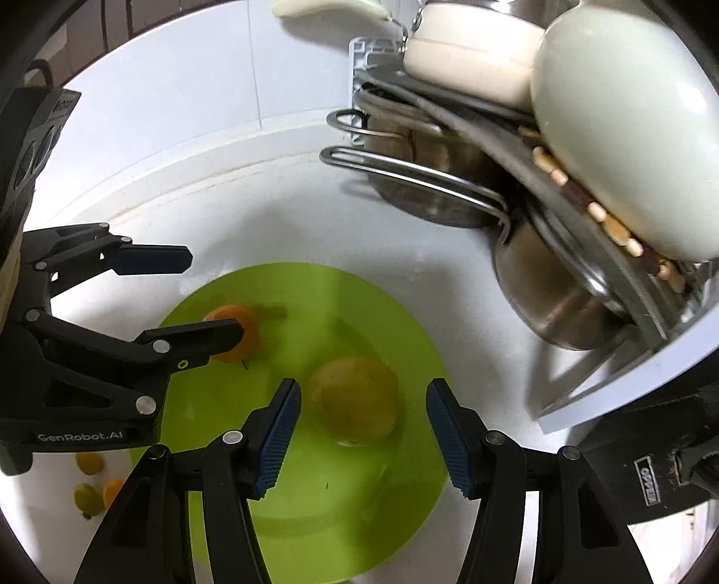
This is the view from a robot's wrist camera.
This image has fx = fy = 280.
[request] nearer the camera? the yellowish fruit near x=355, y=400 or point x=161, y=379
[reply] point x=161, y=379
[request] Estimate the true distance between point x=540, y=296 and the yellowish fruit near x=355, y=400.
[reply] approximately 15.7cm
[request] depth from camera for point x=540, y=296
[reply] approximately 17.9cm
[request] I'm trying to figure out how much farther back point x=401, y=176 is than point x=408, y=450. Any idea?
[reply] approximately 5.3cm
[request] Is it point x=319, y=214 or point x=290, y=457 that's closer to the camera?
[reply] point x=290, y=457
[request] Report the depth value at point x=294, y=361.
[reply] approximately 17.7cm
